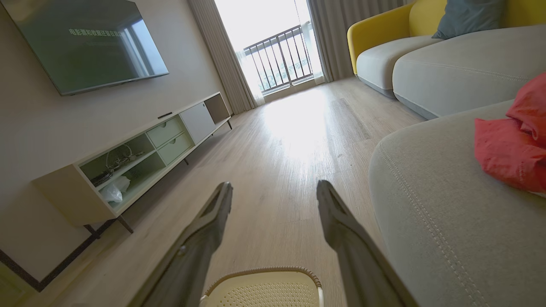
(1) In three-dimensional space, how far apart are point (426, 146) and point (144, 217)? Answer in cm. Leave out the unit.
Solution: 155.1
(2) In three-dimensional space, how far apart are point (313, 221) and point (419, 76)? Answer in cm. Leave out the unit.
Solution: 91.0
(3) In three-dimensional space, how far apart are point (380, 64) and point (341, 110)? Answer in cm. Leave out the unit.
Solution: 44.1
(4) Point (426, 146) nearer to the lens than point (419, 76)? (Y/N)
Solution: Y
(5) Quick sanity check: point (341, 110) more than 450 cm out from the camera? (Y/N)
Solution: N
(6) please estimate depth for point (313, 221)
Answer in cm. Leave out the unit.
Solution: 80.9
